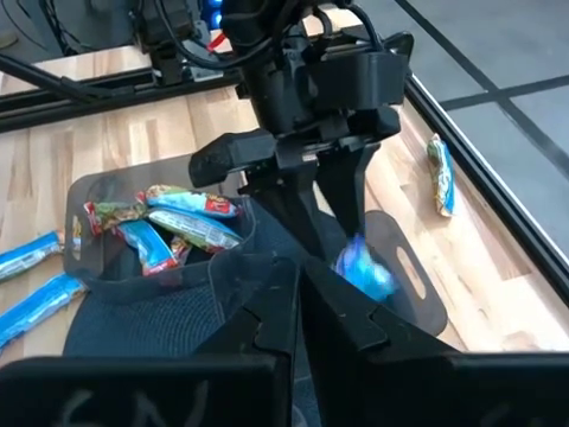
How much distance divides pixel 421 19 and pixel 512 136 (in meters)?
1.07

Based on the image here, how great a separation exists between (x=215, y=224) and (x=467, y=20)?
8.497 feet

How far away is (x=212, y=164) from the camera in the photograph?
22.9 centimetres

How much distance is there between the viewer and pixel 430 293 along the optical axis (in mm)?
361

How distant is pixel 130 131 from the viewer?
59.9cm

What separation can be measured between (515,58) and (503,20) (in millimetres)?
412

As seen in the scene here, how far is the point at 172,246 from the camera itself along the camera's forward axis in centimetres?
43.8

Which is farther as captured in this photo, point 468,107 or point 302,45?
point 468,107

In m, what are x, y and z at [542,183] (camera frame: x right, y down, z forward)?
(1.069, -0.126, 1.641)

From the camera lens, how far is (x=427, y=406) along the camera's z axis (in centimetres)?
4.3

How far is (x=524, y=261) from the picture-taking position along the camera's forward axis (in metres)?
0.47

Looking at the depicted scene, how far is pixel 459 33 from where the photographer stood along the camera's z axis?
2.31 meters

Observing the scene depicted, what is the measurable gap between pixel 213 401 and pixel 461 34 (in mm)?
2718

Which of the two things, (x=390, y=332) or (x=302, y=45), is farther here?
(x=302, y=45)

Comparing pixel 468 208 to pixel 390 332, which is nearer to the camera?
pixel 390 332

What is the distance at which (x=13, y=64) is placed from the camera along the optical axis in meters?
0.53

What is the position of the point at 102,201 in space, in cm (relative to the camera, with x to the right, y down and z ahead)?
(-22.2, -1.5, 46.2)
